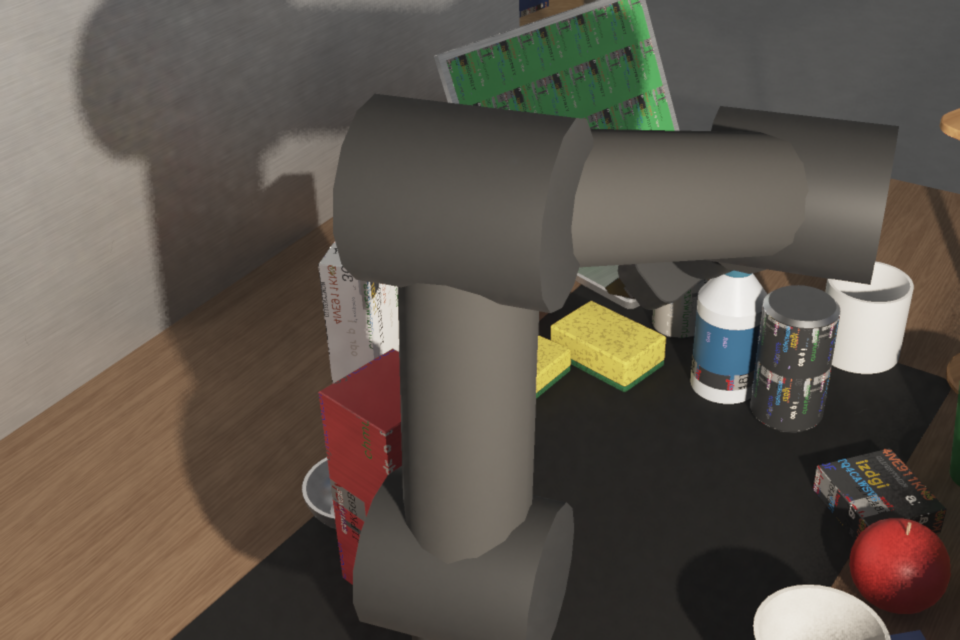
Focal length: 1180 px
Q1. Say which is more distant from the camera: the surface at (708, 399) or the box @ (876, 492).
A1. the surface at (708, 399)

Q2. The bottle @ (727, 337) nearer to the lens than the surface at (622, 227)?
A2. no

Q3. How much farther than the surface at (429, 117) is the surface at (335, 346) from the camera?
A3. 429 millimetres

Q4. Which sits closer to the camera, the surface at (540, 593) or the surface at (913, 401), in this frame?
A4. the surface at (540, 593)

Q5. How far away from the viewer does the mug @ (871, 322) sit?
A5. 1112 millimetres

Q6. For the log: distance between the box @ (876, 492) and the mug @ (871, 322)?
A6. 207 millimetres

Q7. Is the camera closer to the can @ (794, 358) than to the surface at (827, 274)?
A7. no

